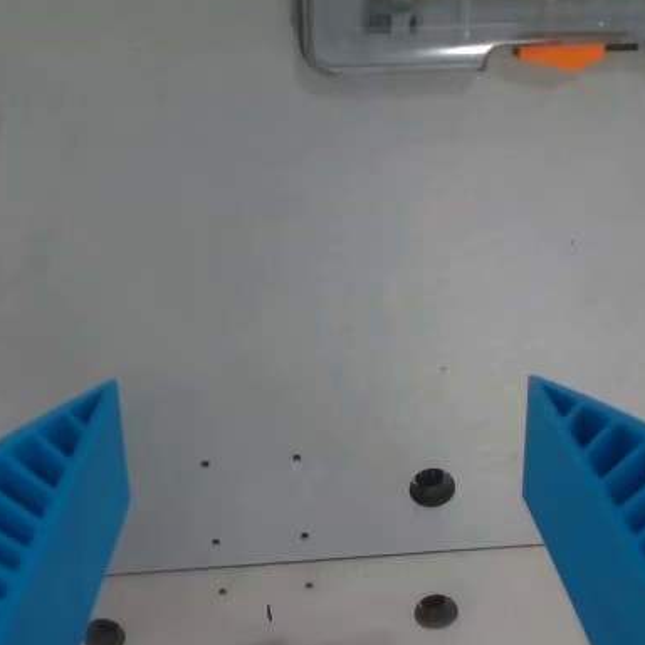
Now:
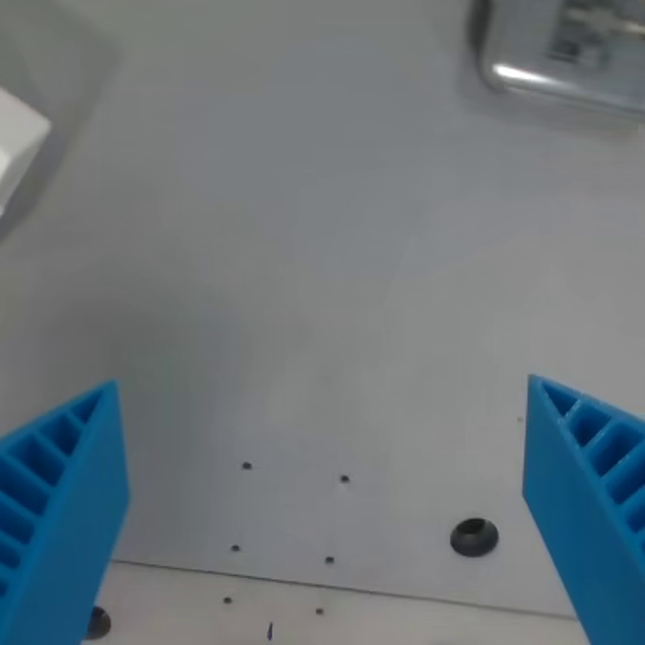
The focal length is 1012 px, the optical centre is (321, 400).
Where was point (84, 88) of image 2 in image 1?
out of view
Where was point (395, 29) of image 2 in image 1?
[227, 40]
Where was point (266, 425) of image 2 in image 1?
[212, 422]
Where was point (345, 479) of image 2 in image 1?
[297, 458]
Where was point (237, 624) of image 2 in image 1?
[236, 611]
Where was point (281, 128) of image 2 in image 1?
[151, 151]
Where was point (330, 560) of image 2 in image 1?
[304, 536]
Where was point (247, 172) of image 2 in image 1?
[132, 197]
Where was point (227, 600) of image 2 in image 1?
[222, 591]
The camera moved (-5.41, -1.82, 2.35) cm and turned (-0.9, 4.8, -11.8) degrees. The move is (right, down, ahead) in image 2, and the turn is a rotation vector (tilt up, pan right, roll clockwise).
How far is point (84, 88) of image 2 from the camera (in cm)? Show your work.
In image 1: out of view, so can't triangulate
Estimated depth ≈ 30.7 cm
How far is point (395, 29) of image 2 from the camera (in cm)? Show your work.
In image 1: (227, 40)
Lens distortion: small
Corrected for the turn = (227, 40) rotated by (0.9, -4.8, 11.8) degrees = (219, -2)
Parallax in x = 219 - 395 = -176 px
Pixels from centre = 219 - 321 = -102 px
Depth = (focal length * move right - pixels from centre * move ahead) / parallax = (1012 * (-5.41) - (-102) * 2.35) / (-176) = (-5474.92 - (-239.7)) / (-176) = -5235.22 / (-176) = 29.7 cm
